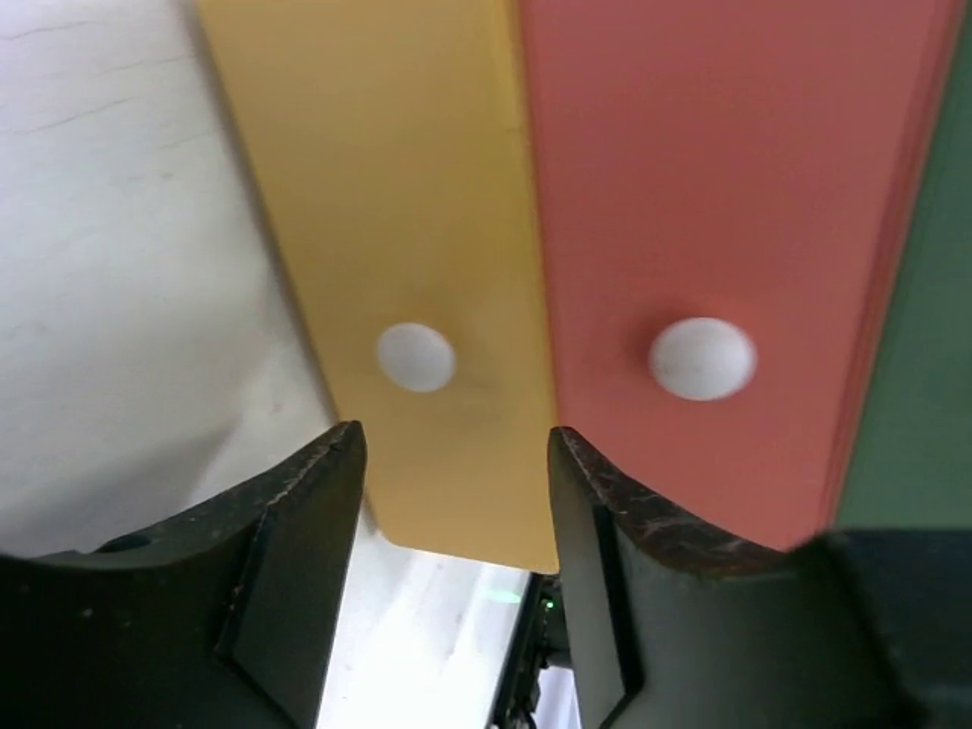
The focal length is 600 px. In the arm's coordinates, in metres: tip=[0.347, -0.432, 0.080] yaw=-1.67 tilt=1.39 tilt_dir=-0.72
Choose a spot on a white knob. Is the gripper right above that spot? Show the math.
White knob: pixel (703, 357)
Where the gripper would land: (271, 432)
Error right in the image ≈ -0.001 m
Error up in the image ≈ 0.019 m
Image right, in the arm's axes = (cos(yaw), sin(yaw)) = (cos(-1.67), sin(-1.67)) = (-0.099, -0.995)
Image up, in the arm's axes = (-sin(yaw), cos(yaw)) = (0.995, -0.099)
Move = error right · image right + error up · image up = -0.001 · (-0.099, -0.995) + 0.019 · (0.995, -0.099) = (0.019, -0.001) m
Goal = tip + move = (0.347, -0.432) + (0.019, -0.001) = (0.366, -0.433) m
Distance to move = √(0.019² + (-0.001)²) = 0.019 m
Lined up (within 0.02 m)? 0.019 < 0.02, so yes
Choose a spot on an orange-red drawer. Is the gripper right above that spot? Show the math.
Orange-red drawer: pixel (731, 148)
Where the gripper would land: (271, 432)
Error right in the image ≈ -0.023 m (measured parallel to the ground, though from here the point appears right of the landing spot)
Error up in the image ≈ 0.057 m
Image right, in the arm's axes = (cos(yaw), sin(yaw)) = (cos(-1.67), sin(-1.67)) = (-0.099, -0.995)
Image up, in the arm's axes = (-sin(yaw), cos(yaw)) = (0.995, -0.099)
Move = error right · image right + error up · image up = -0.023 · (-0.099, -0.995) + 0.057 · (0.995, -0.099) = (0.059, 0.017) m
Goal = tip + move = (0.347, -0.432) + (0.059, 0.017) = (0.406, -0.415) m
Distance to move = √(0.059² + 0.017²) = 0.061 m
Lined up (within 0.02 m)? 0.061 ≥ 0.02, so no
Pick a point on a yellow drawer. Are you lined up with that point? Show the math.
Yellow drawer: pixel (380, 114)
Where the gripper would land: (271, 432)
Error right in the image ≈ -0.029 m (measured parallel to the ground, though from here the point appears right of the landing spot)
Error up in the image ≈ 0.070 m
Image right, in the arm's axes = (cos(yaw), sin(yaw)) = (cos(-1.67), sin(-1.67)) = (-0.099, -0.995)
Image up, in the arm's axes = (-sin(yaw), cos(yaw)) = (0.995, -0.099)
Move = error right · image right + error up · image up = -0.029 · (-0.099, -0.995) + 0.070 · (0.995, -0.099) = (0.073, 0.022) m
Goal = tip + move = (0.347, -0.432) + (0.073, 0.022) = (0.420, -0.410) m
Distance to move = √(0.073² + 0.022²) = 0.076 m
Lined up (within 0.02 m)? 0.076 ≥ 0.02, so no
